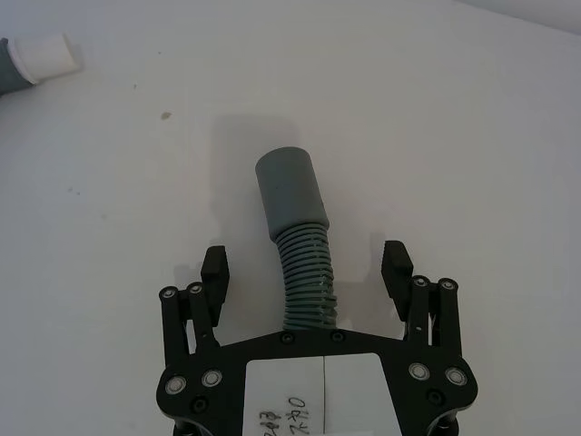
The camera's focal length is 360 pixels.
Give me the range from the camera to the spot at pixel (473, 259). In cm, please. Answer in a sentence. Answer: The distance between the lens and the spot at pixel (473, 259) is 16.1 cm.
Quick check: how far is the spot at pixel (353, 422) from the spot at pixel (466, 175) in cm? Answer in a sentence. Answer: The direct distance between the spot at pixel (353, 422) and the spot at pixel (466, 175) works out to 13.3 cm.
What is the distance between the camera and the spot at pixel (508, 360) in cm? Answer in a sentence. Answer: Seen from the camera, the spot at pixel (508, 360) lies at a depth of 14.7 cm.
The spot at pixel (353, 422) and the spot at pixel (410, 252): which is further from the camera? Answer in a sentence. Answer: Between the spot at pixel (353, 422) and the spot at pixel (410, 252), the one lying at greater depth is the spot at pixel (410, 252).
Let me know the depth of the spot at pixel (178, 240). In cm, please. Answer in a sentence. Answer: From where the picture was taken, the spot at pixel (178, 240) is about 16.0 cm away.
How far does the spot at pixel (447, 317) sit from the spot at pixel (473, 259) in cm? Answer in a sentence. Answer: From the spot at pixel (473, 259) to the spot at pixel (447, 317) it is 3.8 cm.
Can you tell if the spot at pixel (447, 317) is closer to the camera than the spot at pixel (466, 175)? (Y/N) Answer: Y
Measure the straight-line distance from the spot at pixel (508, 360) to the spot at pixel (410, 252). In cm, please. Answer in a sentence. Answer: A string stretched from the spot at pixel (508, 360) to the spot at pixel (410, 252) would measure 5.8 cm.
